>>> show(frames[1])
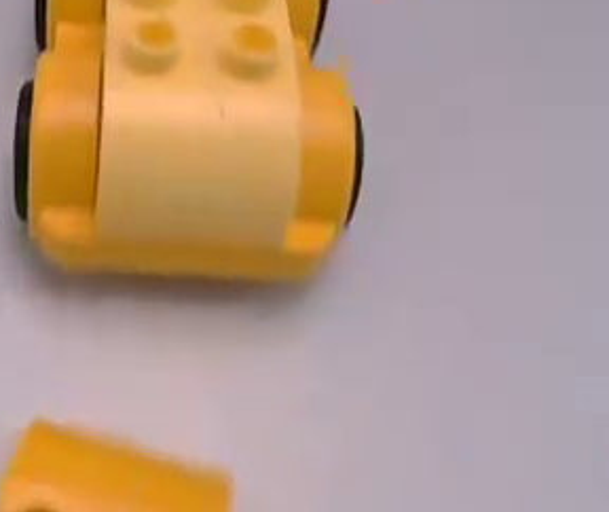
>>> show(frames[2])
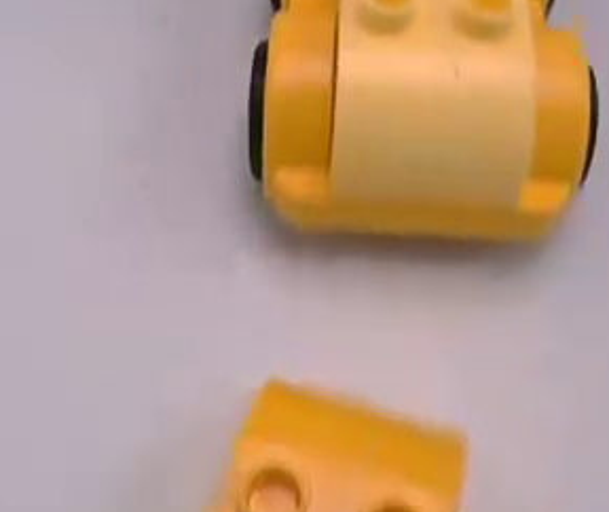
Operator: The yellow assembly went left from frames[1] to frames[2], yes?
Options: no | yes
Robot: no
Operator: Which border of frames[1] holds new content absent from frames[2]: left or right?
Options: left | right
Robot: right
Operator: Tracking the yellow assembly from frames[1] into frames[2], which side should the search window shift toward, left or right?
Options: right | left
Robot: right
